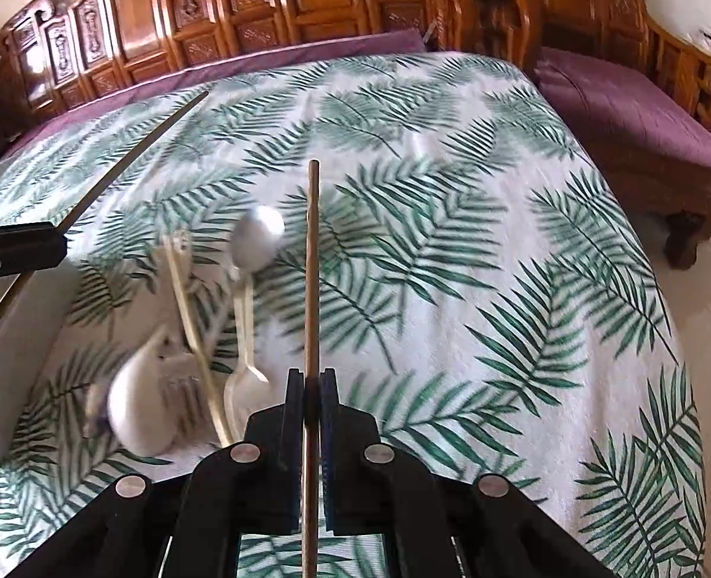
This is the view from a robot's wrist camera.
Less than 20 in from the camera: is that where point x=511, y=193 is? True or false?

True.

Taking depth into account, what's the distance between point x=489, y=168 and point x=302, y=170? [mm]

They're about 174 mm apart.

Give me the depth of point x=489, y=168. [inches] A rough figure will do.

It's roughly 12 in from the lens.

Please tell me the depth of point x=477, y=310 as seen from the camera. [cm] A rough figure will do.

Its depth is about 22 cm.

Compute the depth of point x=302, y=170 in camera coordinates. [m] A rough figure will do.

Maybe 0.33 m.

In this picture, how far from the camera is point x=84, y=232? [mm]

It's roughly 320 mm from the lens.

